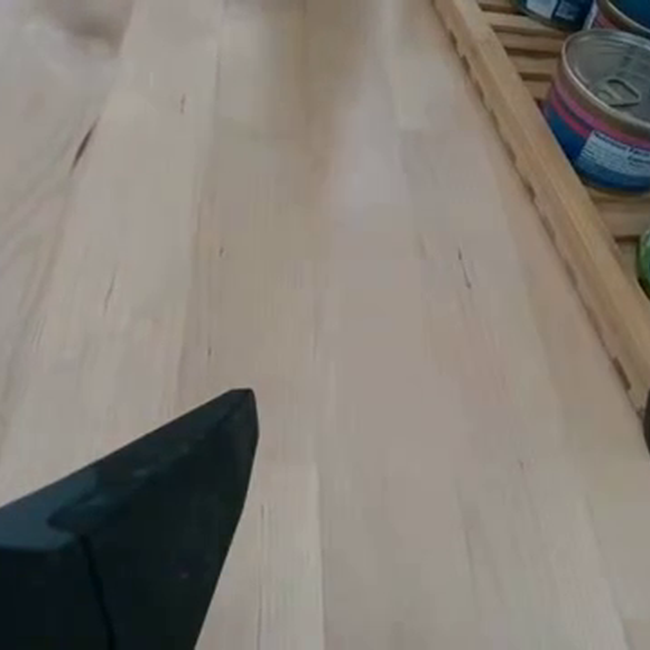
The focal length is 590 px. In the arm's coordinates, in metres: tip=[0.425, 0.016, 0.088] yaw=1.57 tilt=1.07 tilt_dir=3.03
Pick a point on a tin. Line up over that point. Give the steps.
Tin: pixel (631, 105)
Where the gripper would land: (366, 576)
Gap right in the image ~ 0.118 m
Gap up in the image ~ 0.214 m
Image right, in the arm's axes = (cos(yaw), sin(yaw)) = (cos(1.57), sin(1.57)) = (0.001, 1.000)
Image up, in the arm's axes = (-sin(yaw), cos(yaw)) = (-1.000, 0.001)
Move = gap right * image right + gap up * image up = 0.118 * (0.001, 1.000) + 0.214 * (-1.000, 0.001) = (-0.214, 0.118) m
Target = tip + move = (0.425, 0.016) + (-0.214, 0.118) = (0.211, 0.134) m
Distance to move = sqrt((-0.214)**2 + 0.118**2) = 0.244 m
Lined up before the move (within 0.02 m)? 0.244 >= 0.02, so no
